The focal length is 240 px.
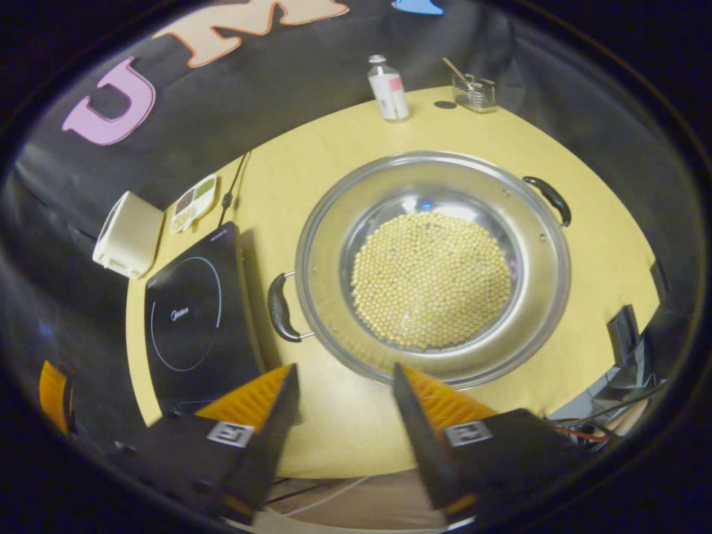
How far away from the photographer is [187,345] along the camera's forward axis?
0.867ft

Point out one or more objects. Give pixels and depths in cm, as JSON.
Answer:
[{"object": "worktop", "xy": [346, 423], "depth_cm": 22.5}, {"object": "pot", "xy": [433, 267], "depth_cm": 27.2}]

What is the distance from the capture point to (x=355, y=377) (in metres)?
0.248

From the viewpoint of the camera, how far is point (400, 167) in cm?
26.1

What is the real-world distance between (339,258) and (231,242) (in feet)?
0.549

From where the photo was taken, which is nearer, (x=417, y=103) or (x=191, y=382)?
(x=191, y=382)

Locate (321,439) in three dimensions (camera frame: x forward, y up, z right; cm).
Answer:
(22.1, -24.3, -4.0)

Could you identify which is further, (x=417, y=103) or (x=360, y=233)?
(x=417, y=103)

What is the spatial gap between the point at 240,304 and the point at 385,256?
0.640 ft

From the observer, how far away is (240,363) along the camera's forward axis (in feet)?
0.771

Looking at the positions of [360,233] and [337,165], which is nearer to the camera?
[360,233]

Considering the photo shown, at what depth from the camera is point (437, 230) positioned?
0.289 meters

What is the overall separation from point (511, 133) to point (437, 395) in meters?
0.526

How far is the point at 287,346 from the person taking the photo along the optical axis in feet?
0.939

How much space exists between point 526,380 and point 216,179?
745 millimetres

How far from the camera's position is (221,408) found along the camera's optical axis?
3.03 inches

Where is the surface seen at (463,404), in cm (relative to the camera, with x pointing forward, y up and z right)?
(8.5, -7.1, 5.1)

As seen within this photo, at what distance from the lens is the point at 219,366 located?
24.0 centimetres
